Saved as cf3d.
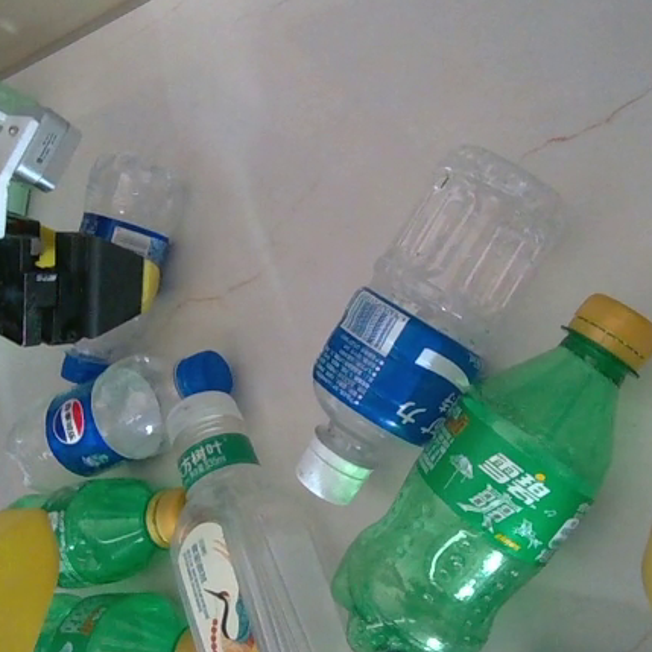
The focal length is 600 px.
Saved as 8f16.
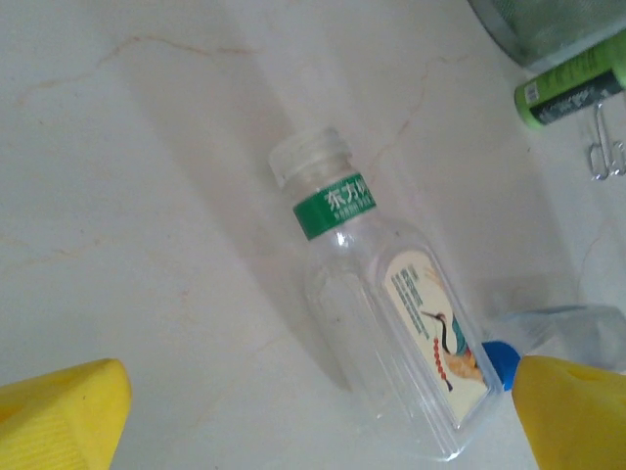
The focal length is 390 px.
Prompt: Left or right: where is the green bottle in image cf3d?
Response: right

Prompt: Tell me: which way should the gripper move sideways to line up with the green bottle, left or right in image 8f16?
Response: right

